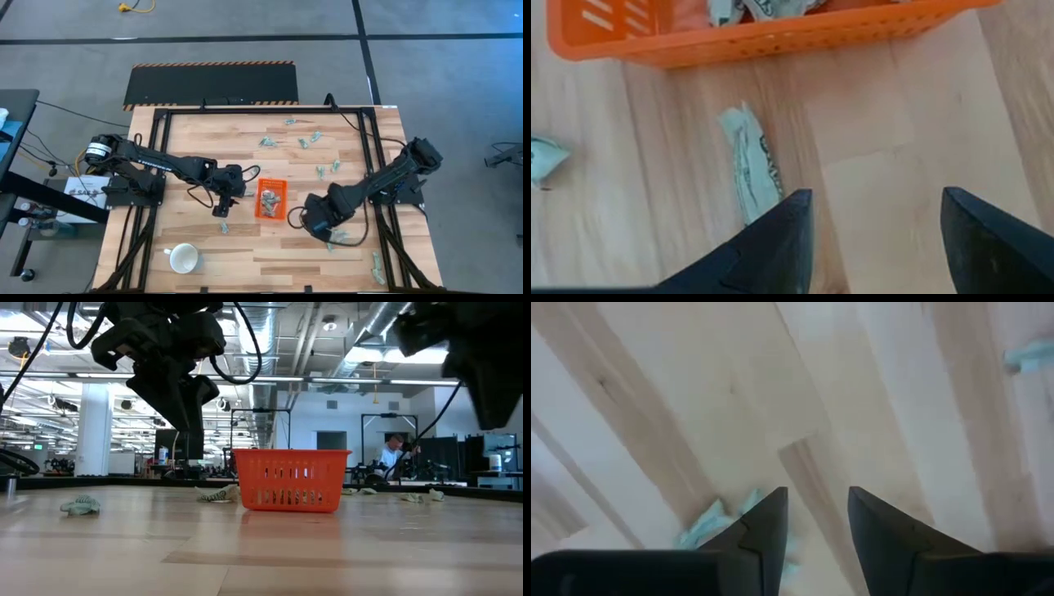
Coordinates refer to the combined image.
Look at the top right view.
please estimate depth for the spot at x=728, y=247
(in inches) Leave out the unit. 3.0
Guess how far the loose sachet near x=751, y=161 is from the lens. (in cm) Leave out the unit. 18.1
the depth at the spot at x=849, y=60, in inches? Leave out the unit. 7.7
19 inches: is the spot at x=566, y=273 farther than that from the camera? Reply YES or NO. NO
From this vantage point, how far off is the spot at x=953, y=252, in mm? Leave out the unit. 94
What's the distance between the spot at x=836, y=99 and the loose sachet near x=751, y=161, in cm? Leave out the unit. 4.7
